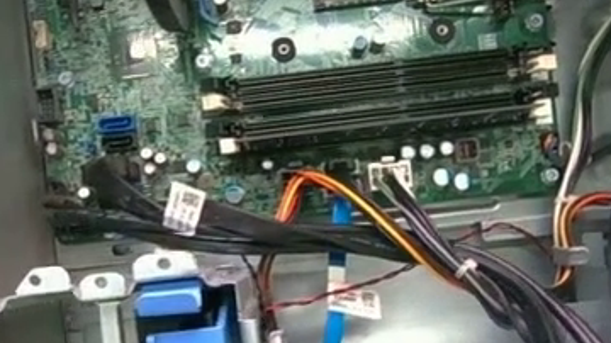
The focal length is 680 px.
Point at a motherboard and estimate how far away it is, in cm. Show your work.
Position in the image: (250, 19)
Opposite edges: (31, 34), (550, 34)
Size in pixels = 550 - 31 = 519 px
Real size: about 24.6 cm
Depth = focal length * real size / size in pixels = 680 * 24.6 / 519 = 32.2 cm
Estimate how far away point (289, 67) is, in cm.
32.0
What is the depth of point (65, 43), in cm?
32.3
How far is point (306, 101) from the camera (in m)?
0.313
